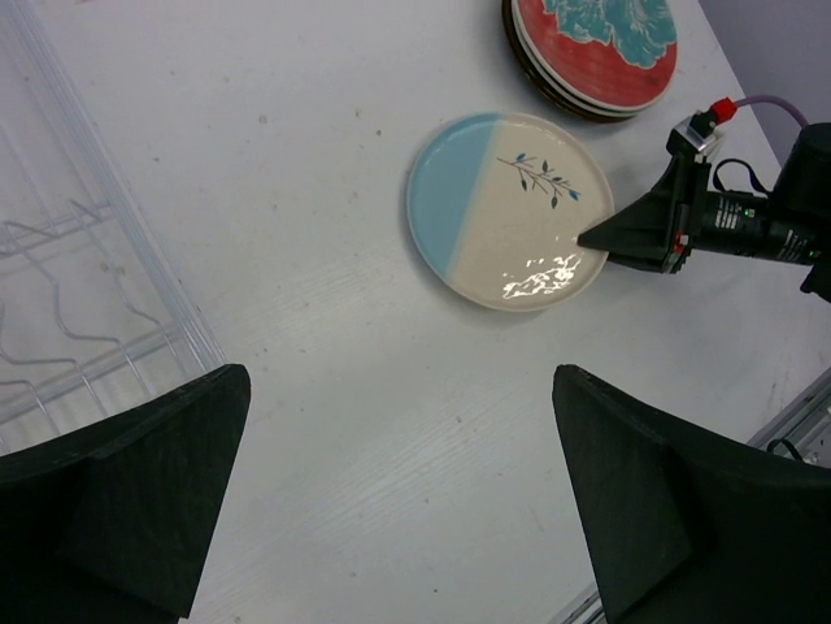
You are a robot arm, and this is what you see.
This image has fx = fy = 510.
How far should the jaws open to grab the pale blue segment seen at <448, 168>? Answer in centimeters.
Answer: 6.8 cm
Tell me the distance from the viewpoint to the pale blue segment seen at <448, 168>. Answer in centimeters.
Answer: 50.5 cm or so.
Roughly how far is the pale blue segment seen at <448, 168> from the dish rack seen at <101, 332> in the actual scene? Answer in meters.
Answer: Roughly 0.338 m in a straight line.
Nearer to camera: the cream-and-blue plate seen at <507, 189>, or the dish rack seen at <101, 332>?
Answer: The dish rack is nearer.
